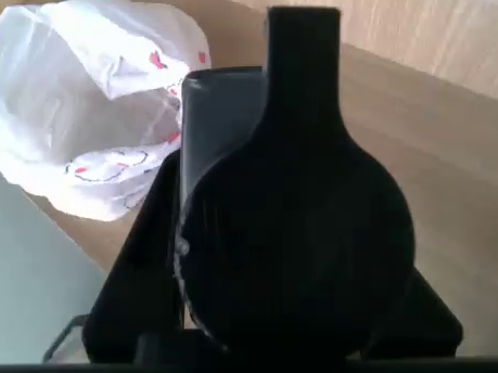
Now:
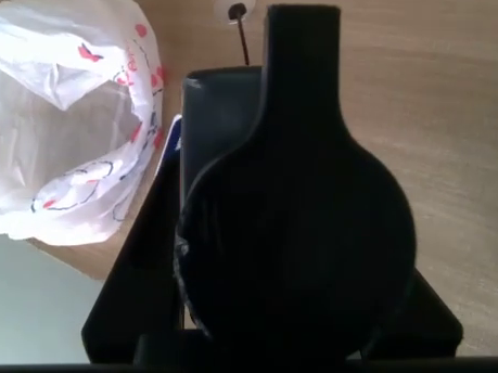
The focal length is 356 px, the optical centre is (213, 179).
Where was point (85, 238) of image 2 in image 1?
[92, 213]
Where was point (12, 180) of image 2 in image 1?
[43, 142]
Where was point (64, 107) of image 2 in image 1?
[111, 97]
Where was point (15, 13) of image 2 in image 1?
[107, 8]
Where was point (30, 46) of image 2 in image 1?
[110, 38]
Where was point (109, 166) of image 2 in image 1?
[143, 156]
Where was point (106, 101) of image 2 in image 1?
[148, 104]
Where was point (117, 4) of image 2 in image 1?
[188, 30]
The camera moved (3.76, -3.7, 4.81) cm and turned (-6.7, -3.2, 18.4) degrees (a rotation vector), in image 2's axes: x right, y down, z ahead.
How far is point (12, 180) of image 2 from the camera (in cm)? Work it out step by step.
Same point in image 1: (43, 142)
Lens distortion: small
With the camera's turn undone = (43, 142) rotated by (6.7, 3.2, -18.4) degrees = (56, 154)
Shift in x = 56 − 12 = 44 px
Pixels from centre = 56 − 213 = -157 px
Depth = (focal length × move right − pixels from centre × move ahead) ÷ shift = (356 × 3.76 − (-157) × 4.81) ÷ 44 = (1338.56 − (-755.17)) ÷ 44 = 2093.73 ÷ 44 = 47.6 cm
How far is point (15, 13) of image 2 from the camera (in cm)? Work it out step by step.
Same point in image 1: (107, 8)
Lens distortion: small
With the camera's turn undone = (107, 8) rotated by (6.7, 3.2, -18.4) degrees = (66, 0)
Shift in x = 66 − 15 = 51 px
Pixels from centre = 66 − 213 = -147 px
Depth = (focal length × move right − pixels from centre × move ahead) ÷ shift = (356 × 3.76 − (-147) × 4.81) ÷ 51 = (1338.56 − (-707.07)) ÷ 51 = 2045.63 ÷ 51 = 40.1 cm
